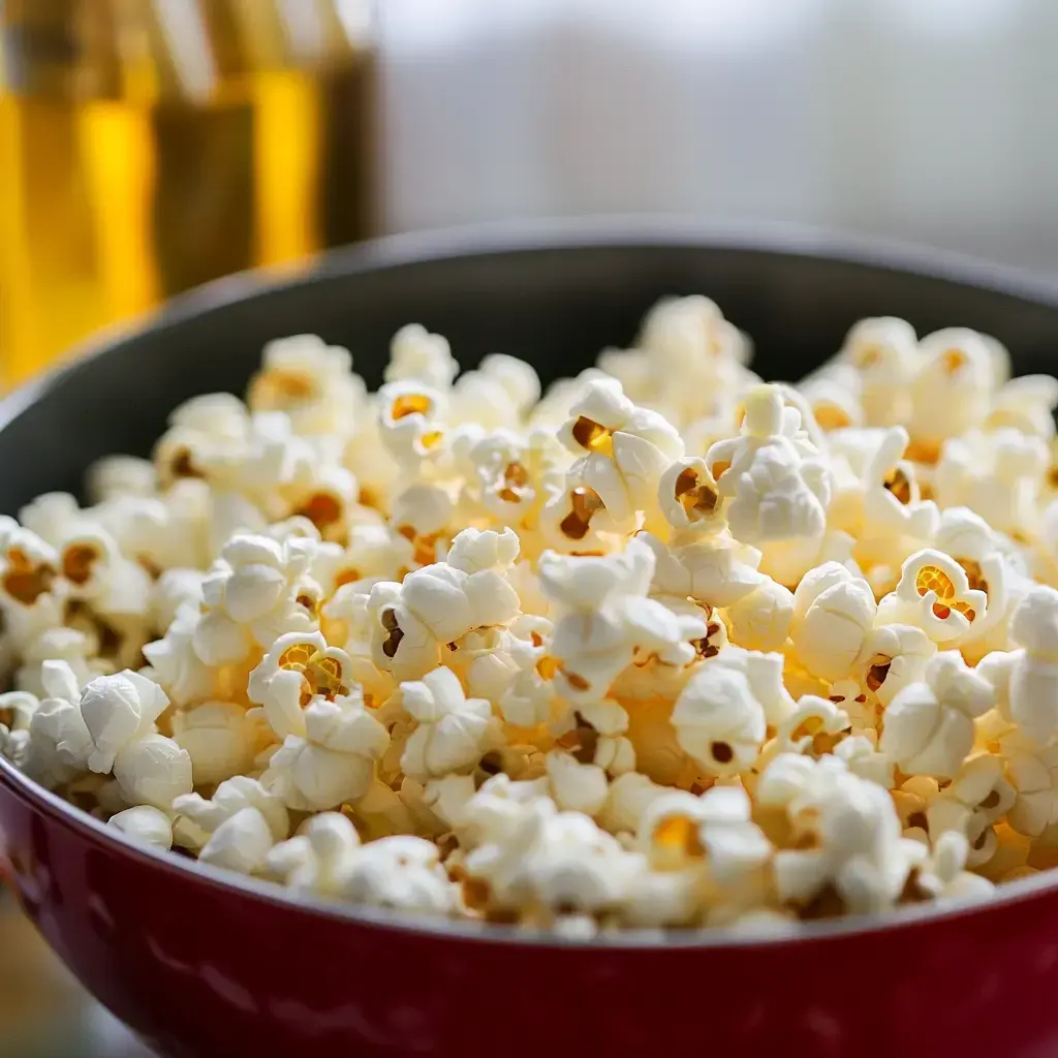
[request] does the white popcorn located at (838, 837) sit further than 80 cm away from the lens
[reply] No.
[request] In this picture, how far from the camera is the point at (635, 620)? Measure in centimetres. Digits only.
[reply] 41.1
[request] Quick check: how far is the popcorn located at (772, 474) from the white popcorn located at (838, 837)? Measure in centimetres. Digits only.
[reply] 7.4
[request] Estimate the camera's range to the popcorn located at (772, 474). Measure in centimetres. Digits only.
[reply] 42.9
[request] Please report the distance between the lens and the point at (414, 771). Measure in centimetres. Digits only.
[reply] 42.9
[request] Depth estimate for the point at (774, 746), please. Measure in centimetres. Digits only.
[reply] 42.4
